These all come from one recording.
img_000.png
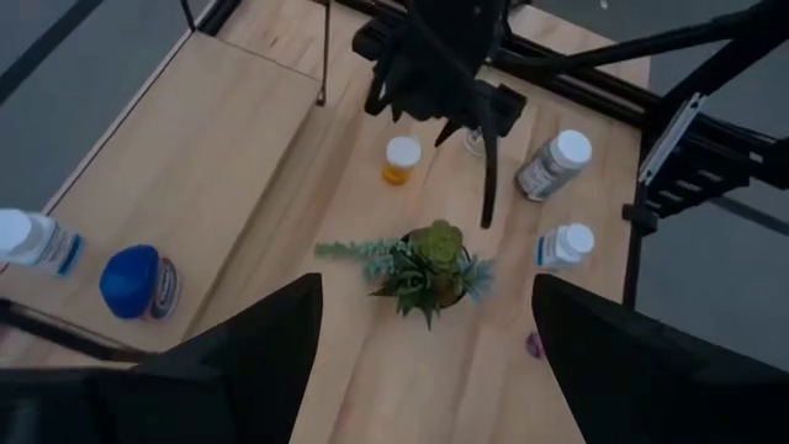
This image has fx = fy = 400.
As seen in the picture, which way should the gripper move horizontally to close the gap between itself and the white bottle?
left
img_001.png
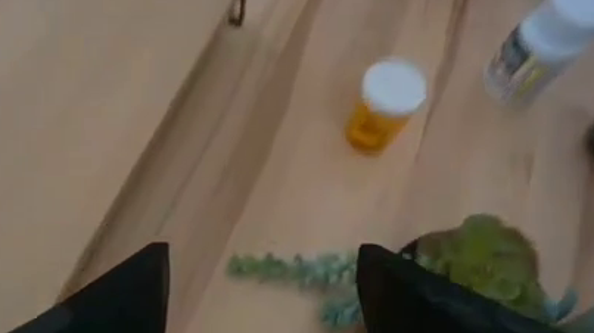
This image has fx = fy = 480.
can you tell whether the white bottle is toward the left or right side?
right
